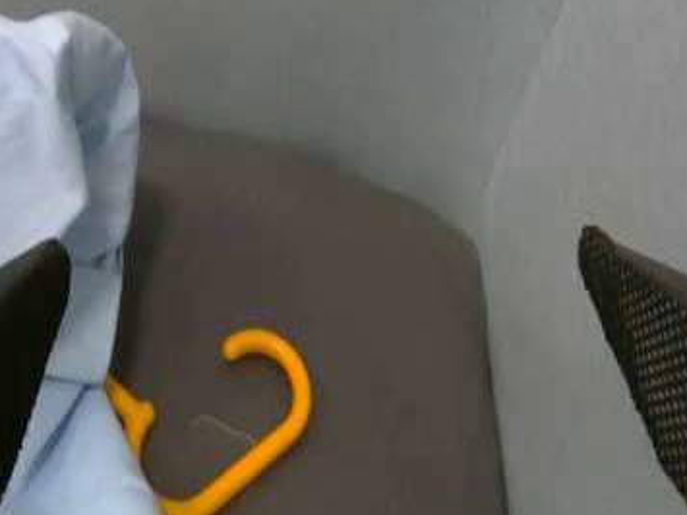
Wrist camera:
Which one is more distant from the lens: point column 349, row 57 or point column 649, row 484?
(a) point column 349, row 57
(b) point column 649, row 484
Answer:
a
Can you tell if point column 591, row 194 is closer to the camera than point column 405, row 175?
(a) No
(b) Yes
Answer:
b
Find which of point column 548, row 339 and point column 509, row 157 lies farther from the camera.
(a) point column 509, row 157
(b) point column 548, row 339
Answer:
a
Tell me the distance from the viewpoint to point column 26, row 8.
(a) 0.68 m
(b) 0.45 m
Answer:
b
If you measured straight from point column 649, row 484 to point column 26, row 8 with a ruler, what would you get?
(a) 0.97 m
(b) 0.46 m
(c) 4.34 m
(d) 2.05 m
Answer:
b
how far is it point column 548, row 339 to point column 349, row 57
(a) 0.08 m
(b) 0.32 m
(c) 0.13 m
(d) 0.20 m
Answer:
d
